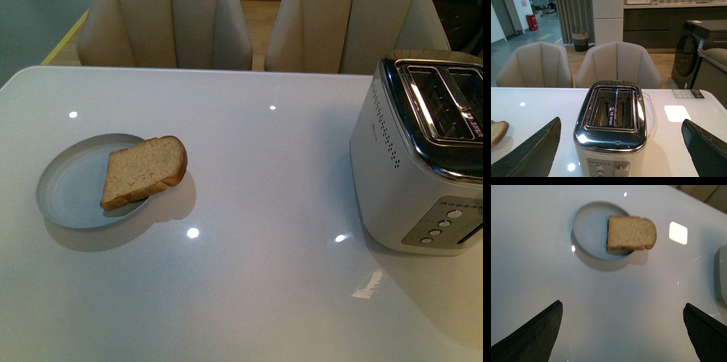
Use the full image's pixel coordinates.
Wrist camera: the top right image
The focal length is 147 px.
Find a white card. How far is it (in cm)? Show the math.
Location: (677, 112)
Opposite edges: (665, 114), (687, 114)
Apparent size = 687 - 665 = 22 px
Real size: about 9.3 cm
Distance = focal length * real size / apparent size = 147 * 9.3 / 22 = 62.1 cm
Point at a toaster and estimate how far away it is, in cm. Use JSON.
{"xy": [611, 126], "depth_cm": 30.6}
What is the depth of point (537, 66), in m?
0.965
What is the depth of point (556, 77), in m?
0.948
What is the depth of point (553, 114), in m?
0.618
